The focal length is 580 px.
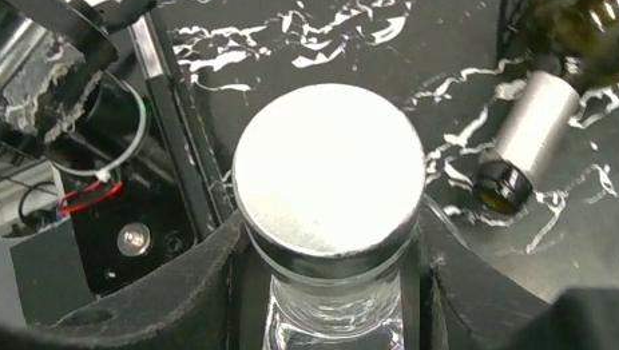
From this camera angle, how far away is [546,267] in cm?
30.7

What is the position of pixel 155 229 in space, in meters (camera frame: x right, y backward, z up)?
(-0.091, -0.359, -0.032)

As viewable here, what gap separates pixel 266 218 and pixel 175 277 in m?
0.017

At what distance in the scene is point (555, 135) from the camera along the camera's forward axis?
10.84 inches

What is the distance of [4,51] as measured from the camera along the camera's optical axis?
0.251 meters

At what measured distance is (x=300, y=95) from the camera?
10.5cm

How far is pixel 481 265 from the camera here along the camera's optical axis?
98 millimetres

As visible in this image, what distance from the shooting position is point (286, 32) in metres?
0.387

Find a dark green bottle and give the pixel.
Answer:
[602,18]

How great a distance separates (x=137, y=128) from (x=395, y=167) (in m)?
0.289

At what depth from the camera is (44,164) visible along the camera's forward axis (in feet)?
1.286

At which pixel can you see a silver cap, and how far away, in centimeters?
[329, 167], 9.9 centimeters

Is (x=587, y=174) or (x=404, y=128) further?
(x=587, y=174)

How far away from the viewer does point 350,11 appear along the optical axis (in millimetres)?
381

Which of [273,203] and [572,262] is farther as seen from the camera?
[572,262]

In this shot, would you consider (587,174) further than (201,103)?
No

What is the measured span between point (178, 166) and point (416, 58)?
0.164 metres

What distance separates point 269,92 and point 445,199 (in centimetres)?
13.2

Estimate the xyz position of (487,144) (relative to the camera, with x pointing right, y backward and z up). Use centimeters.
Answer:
(10.6, -33.4, 1.8)
